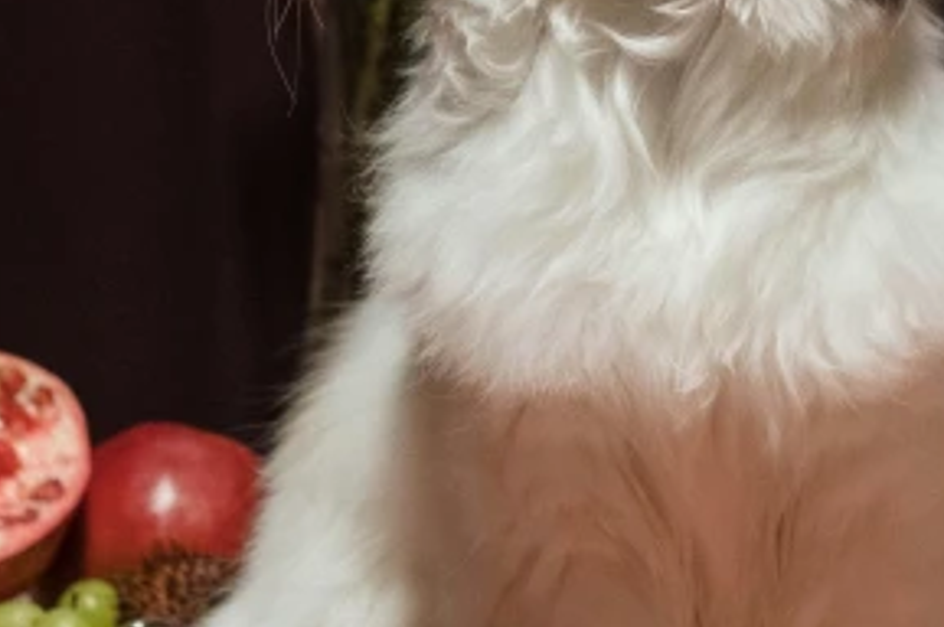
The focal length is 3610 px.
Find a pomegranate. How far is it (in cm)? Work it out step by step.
Location: (168, 498)
Opposite edges: (83, 527), (259, 465)
Size in the image = √((259 - 83)² + (527 - 465)²) = 187 px
Physical size ≈ 5.6 cm
Depth = focal length · physical size / size in the image = 3610 · 5.6 / 187 = 108.1 cm
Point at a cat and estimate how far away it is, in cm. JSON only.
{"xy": [641, 488], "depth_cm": 90.5}
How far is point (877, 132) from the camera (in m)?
0.917
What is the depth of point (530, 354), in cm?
89.0
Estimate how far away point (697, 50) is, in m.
0.906
